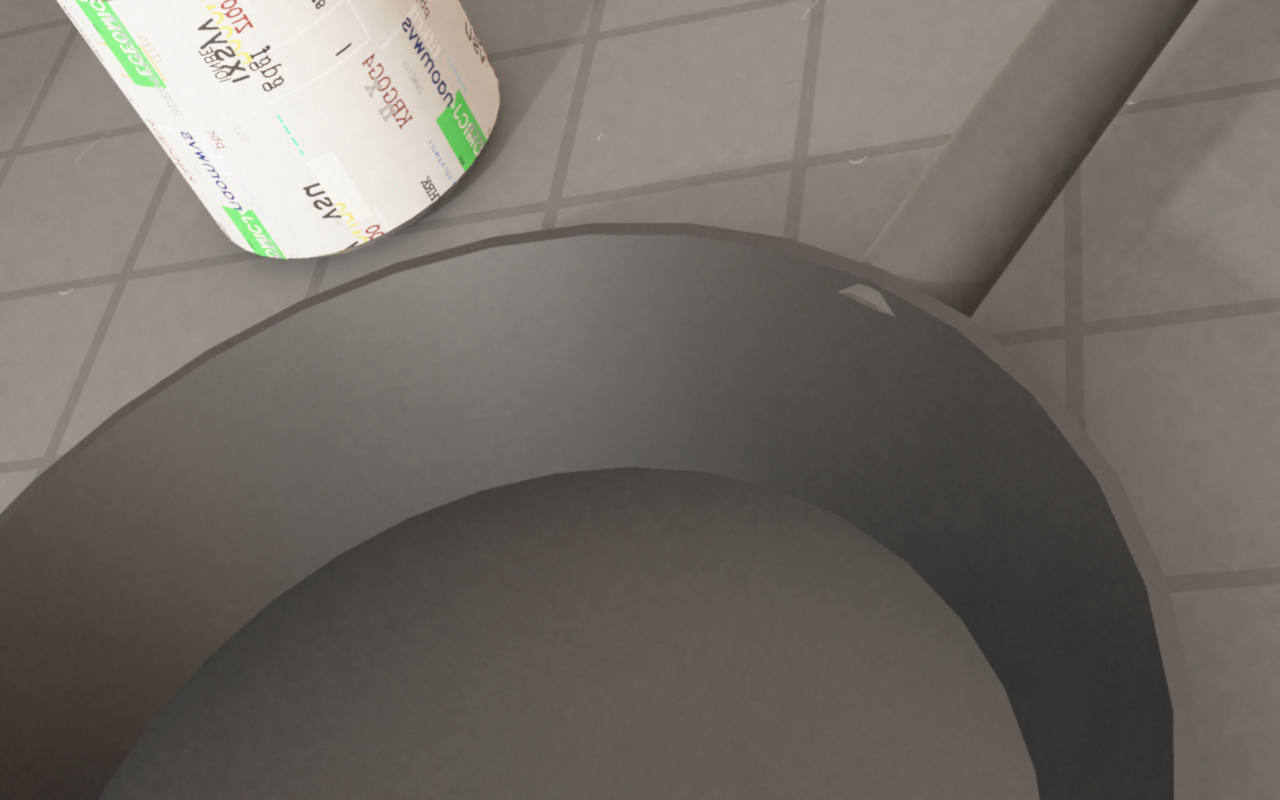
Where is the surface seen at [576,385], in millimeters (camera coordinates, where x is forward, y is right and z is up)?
(366, -12, 3)

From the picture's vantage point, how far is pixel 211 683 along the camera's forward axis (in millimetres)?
371

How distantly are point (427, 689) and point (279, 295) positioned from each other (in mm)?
135

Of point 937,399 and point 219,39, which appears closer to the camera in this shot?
point 937,399

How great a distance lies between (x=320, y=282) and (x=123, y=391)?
0.176 ft

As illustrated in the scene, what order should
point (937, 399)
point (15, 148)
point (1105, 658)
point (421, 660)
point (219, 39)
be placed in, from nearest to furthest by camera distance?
1. point (1105, 658)
2. point (937, 399)
3. point (421, 660)
4. point (219, 39)
5. point (15, 148)

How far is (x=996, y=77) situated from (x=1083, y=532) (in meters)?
0.093

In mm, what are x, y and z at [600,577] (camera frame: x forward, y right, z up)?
(354, -7, -33)

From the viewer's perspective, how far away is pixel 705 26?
1.507 ft

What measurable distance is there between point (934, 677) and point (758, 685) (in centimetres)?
3.1

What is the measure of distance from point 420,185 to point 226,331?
5.9 centimetres

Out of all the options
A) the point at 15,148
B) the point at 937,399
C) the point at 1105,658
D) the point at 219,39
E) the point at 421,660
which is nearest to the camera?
the point at 1105,658

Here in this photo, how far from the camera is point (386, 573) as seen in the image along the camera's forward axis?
374 millimetres

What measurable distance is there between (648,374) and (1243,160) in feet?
0.411

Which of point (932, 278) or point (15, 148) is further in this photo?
point (15, 148)

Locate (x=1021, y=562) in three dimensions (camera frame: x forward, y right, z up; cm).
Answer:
(30.0, 6.1, -2.6)

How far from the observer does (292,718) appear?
0.358 meters

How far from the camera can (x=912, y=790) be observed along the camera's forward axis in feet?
0.993

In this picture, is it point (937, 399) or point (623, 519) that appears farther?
point (623, 519)

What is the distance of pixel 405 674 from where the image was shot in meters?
0.355

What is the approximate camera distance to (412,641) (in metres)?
0.360

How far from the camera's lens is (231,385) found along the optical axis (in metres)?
0.371

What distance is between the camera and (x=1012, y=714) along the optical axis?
305mm
